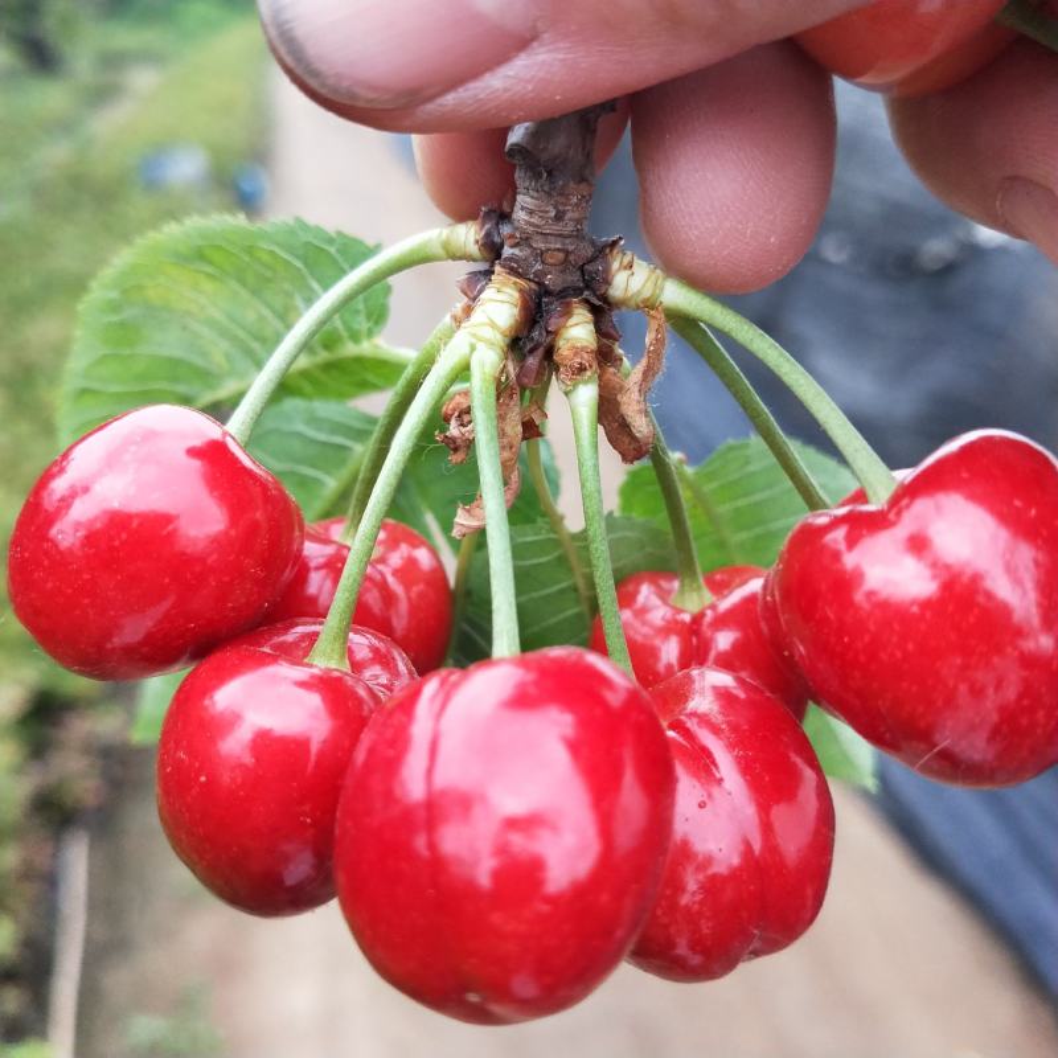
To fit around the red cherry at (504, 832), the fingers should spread 0.02 m.
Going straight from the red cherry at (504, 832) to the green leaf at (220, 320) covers 0.07 m.
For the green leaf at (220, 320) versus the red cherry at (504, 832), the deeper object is the green leaf.
